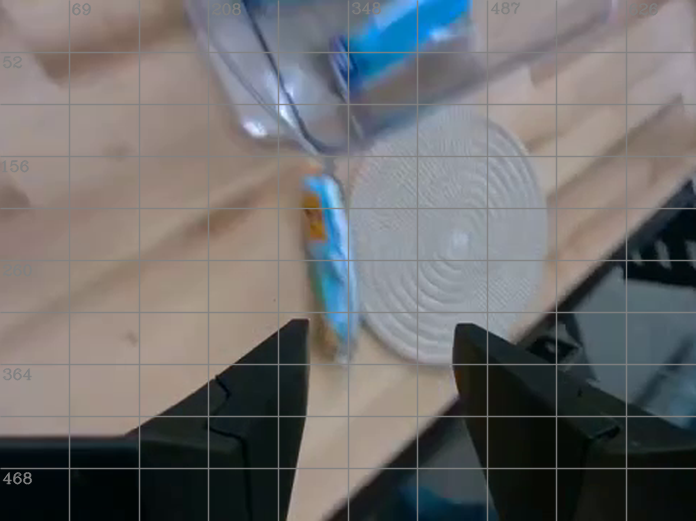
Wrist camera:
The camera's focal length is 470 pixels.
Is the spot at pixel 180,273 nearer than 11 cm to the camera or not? no
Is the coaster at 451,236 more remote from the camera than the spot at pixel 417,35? yes
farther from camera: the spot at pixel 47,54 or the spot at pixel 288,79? the spot at pixel 288,79
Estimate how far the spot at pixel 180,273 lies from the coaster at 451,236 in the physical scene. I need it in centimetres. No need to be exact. 21 cm
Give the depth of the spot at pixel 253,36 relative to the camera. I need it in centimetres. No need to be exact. 28 cm
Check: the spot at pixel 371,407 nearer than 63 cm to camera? yes
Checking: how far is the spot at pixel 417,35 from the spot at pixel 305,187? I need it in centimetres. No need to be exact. 13 cm
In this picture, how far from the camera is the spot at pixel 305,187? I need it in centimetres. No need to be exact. 30 cm
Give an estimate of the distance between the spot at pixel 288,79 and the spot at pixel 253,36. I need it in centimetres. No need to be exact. 3 cm
